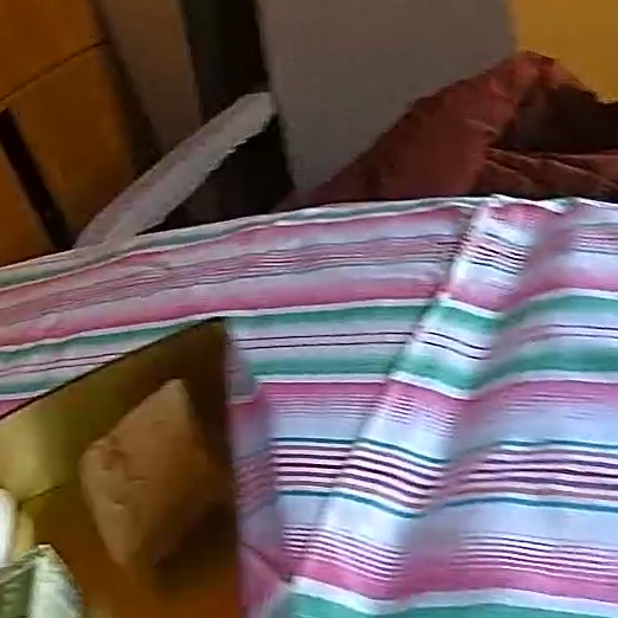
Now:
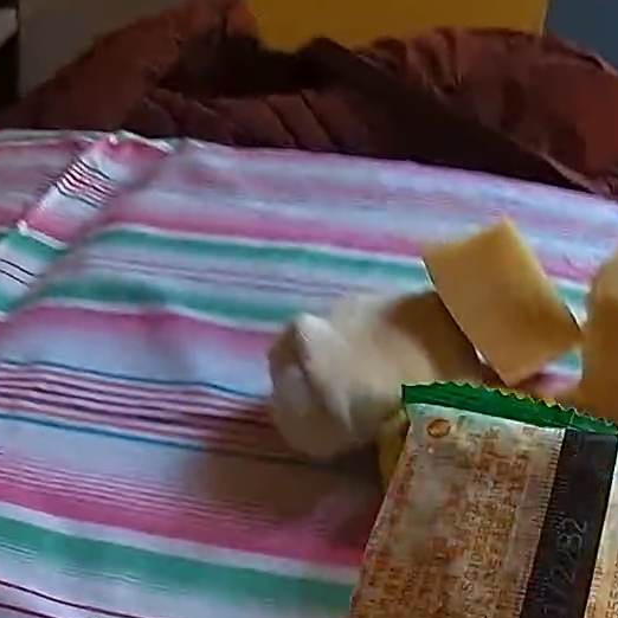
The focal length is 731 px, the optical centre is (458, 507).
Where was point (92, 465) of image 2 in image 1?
out of view
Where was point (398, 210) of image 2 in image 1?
out of view
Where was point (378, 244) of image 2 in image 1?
out of view
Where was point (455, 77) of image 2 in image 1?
out of view
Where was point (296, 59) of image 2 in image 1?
out of view
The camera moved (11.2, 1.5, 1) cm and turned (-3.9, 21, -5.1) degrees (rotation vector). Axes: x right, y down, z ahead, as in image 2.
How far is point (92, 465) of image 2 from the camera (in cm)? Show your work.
Match in image 1: out of view, so can't triangulate
Depth ≈ 24.0 cm
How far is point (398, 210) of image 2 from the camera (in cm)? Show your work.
Match in image 1: out of view, so can't triangulate
Depth ≈ 36.8 cm
